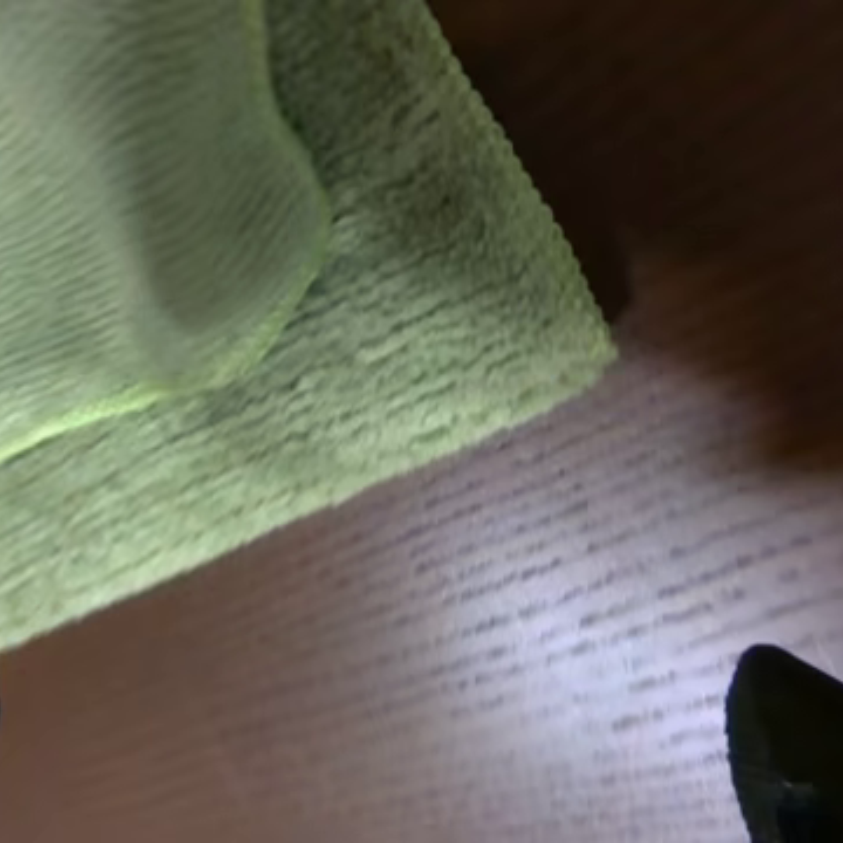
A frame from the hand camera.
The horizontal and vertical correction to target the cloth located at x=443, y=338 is 1.4 cm right and 3.2 cm up.
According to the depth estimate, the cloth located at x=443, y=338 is 12.2 cm from the camera.
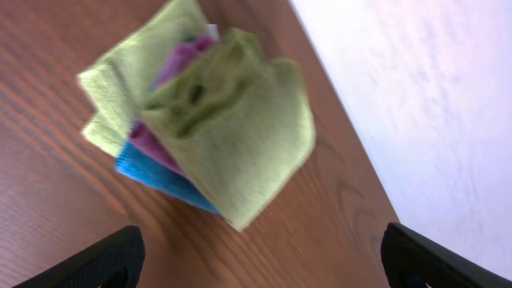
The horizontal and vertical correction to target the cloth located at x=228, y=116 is 2.3 cm left and 0.2 cm up.
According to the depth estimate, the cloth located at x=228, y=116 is 20.4 cm from the camera.
